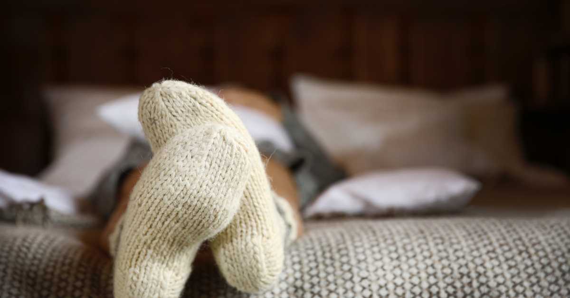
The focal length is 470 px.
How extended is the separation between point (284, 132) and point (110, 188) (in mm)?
438

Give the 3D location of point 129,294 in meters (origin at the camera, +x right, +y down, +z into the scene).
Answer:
(-0.15, 0.14, 0.46)

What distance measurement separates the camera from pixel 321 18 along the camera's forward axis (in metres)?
1.75

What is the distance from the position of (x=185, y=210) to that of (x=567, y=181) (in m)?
1.24

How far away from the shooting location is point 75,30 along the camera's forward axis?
171 centimetres

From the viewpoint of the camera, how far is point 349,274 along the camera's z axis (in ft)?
1.74

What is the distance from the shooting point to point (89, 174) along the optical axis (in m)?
1.12

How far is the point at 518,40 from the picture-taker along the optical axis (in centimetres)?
175

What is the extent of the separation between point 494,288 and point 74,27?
166cm

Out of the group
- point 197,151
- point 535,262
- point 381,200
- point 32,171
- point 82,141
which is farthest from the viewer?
point 32,171

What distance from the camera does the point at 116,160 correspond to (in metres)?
1.21

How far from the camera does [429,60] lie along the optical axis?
5.81ft

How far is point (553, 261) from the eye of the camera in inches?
21.9

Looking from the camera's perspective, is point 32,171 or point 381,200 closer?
point 381,200

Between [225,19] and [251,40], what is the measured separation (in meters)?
0.12

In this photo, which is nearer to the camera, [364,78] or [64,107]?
[64,107]

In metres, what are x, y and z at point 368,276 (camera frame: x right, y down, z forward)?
(0.09, 0.15, 0.53)

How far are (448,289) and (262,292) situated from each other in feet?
0.68

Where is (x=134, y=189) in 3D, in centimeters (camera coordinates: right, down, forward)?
(-15, 4, 48)

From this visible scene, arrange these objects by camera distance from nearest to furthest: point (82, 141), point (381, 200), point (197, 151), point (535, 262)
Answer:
point (197, 151), point (535, 262), point (381, 200), point (82, 141)

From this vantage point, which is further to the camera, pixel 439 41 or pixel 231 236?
pixel 439 41

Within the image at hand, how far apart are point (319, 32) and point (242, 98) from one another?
778mm

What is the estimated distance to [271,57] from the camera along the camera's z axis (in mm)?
1752
